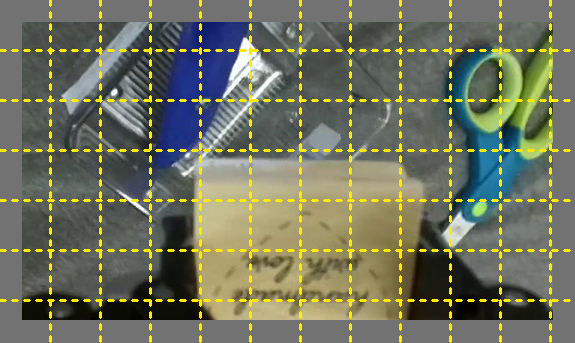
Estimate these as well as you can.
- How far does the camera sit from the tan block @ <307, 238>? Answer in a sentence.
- Along the camera's viewing axis, the tan block @ <307, 238> is 15 cm out.
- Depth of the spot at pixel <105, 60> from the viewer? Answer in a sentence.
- The z-distance from the camera to the spot at pixel <105, 60> is 31 cm.
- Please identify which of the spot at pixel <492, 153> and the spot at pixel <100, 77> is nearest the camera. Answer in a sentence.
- Looking at the spot at pixel <492, 153> and the spot at pixel <100, 77>, the camera sits closer to the spot at pixel <100, 77>.
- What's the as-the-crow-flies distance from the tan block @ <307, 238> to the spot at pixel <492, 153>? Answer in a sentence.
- The tan block @ <307, 238> and the spot at pixel <492, 153> are 30 cm apart.
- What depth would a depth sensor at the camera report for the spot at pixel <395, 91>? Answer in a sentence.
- The estimated depth of the spot at pixel <395, 91> from the camera is 39 cm.
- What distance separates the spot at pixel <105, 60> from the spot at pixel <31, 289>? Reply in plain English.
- Straight-line distance, the spot at pixel <105, 60> to the spot at pixel <31, 289>: 13 cm.
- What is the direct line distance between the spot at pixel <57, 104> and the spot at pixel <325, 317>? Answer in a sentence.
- The spot at pixel <57, 104> and the spot at pixel <325, 317> are 21 cm apart.
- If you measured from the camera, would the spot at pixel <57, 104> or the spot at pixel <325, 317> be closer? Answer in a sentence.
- Of the two, the spot at pixel <57, 104> and the spot at pixel <325, 317>, the one nearest the camera is the spot at pixel <325, 317>.
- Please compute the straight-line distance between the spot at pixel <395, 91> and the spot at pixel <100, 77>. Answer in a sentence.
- The distance of the spot at pixel <395, 91> from the spot at pixel <100, 77> is about 17 cm.
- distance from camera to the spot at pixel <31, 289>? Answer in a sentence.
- The image puts the spot at pixel <31, 289> at a depth of 34 cm.
